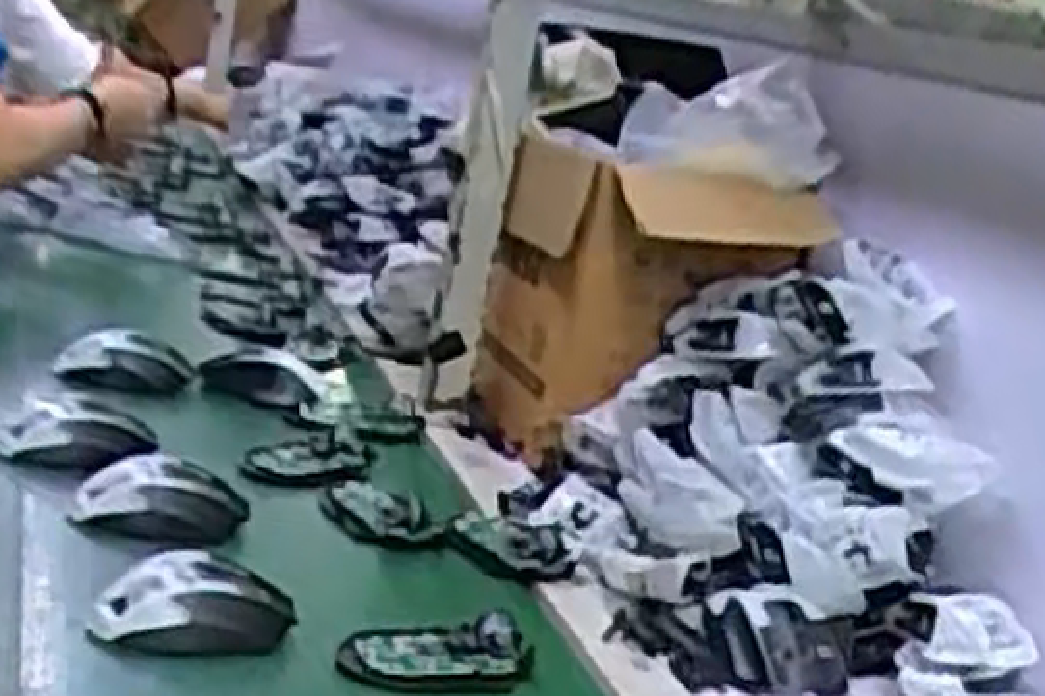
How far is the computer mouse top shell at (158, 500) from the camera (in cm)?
102.0
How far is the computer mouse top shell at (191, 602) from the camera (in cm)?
87.9
